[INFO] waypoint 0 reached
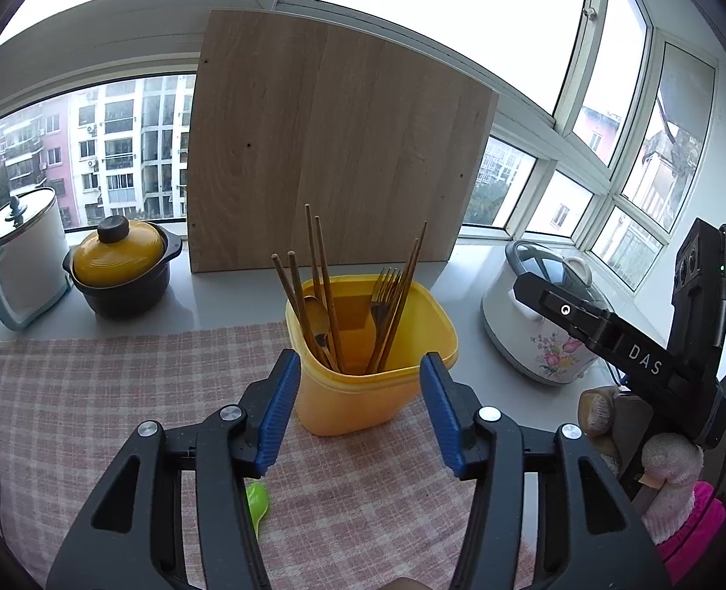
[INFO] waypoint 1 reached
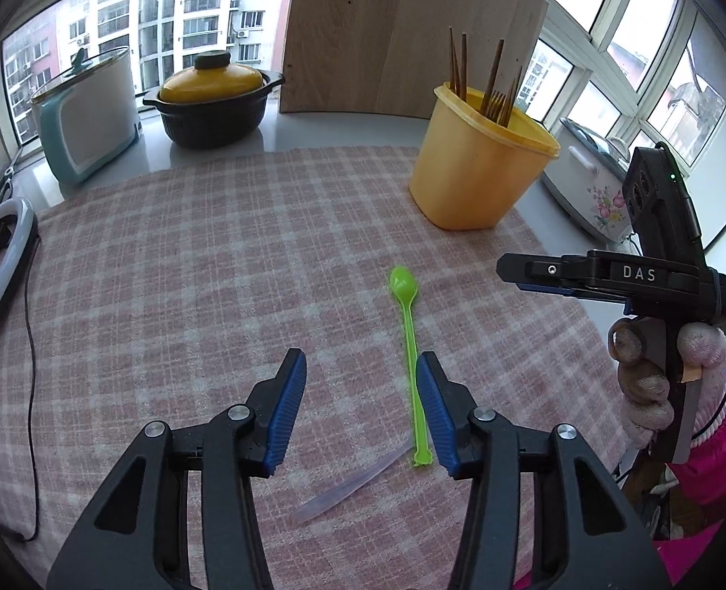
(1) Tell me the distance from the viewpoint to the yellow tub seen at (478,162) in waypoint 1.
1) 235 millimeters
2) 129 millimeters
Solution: 1
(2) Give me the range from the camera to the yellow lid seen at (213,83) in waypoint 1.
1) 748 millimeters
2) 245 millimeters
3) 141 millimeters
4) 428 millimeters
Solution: 2
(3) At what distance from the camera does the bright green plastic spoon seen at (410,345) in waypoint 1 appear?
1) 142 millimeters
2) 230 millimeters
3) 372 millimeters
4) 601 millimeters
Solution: 2
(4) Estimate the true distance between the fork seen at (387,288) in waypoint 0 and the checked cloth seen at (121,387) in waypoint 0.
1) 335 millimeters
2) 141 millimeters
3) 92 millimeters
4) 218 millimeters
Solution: 1
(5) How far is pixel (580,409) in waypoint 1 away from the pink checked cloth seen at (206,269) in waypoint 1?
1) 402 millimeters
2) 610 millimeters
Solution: 1
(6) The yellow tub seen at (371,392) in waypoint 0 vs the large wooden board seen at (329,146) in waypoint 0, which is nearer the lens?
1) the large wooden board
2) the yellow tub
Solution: 2
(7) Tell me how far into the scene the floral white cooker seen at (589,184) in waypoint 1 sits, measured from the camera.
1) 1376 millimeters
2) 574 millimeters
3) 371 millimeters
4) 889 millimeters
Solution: 3
